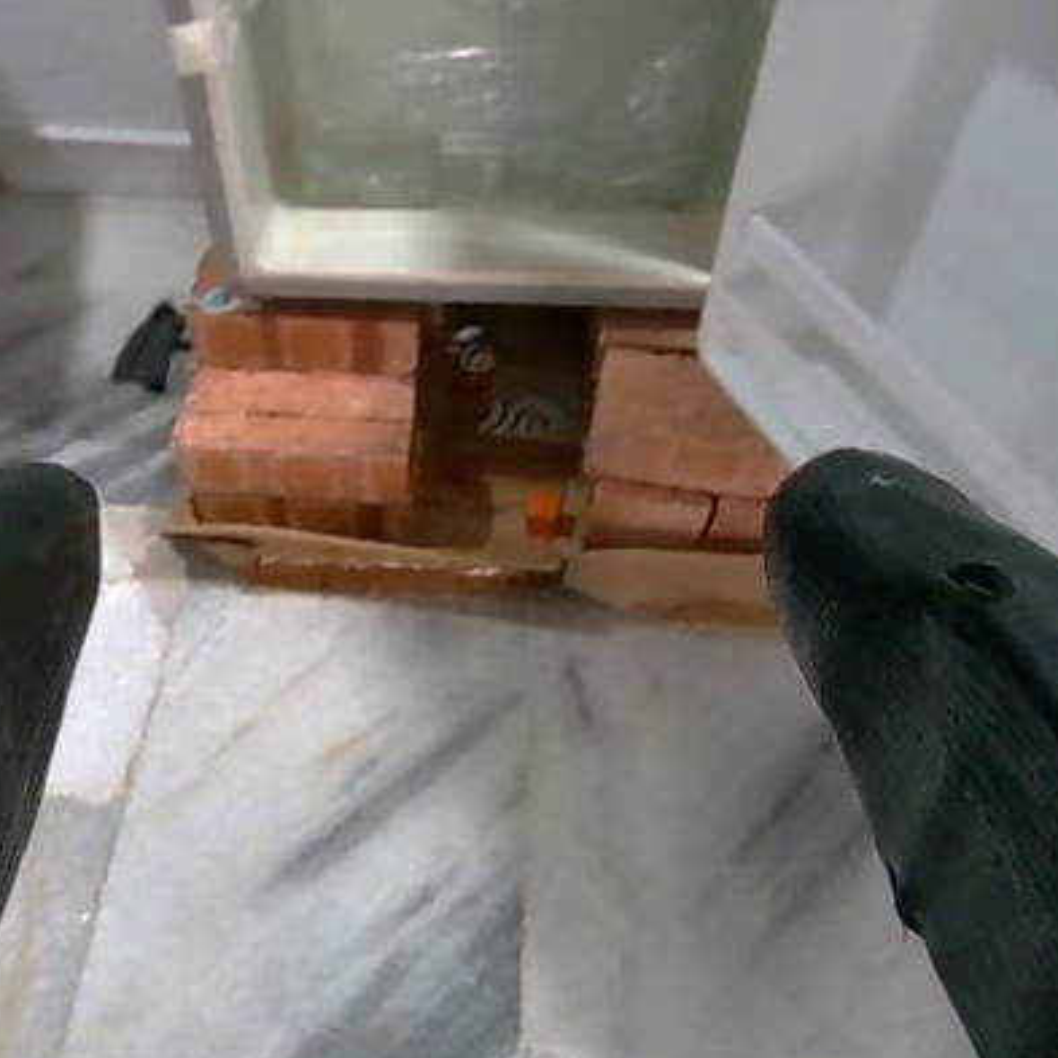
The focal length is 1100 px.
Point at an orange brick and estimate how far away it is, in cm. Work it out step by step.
Location: (631, 515)
Opposite edges: (590, 514), (712, 514)
Size in pixels = 712 - 590 = 122 px
Real size ≈ 9.4 cm
Depth = focal length · real size / size in pixels = 1100 · 9.4 / 122 = 84.8 cm
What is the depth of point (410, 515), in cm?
96.4
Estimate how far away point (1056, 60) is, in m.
0.472
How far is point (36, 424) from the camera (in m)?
1.135
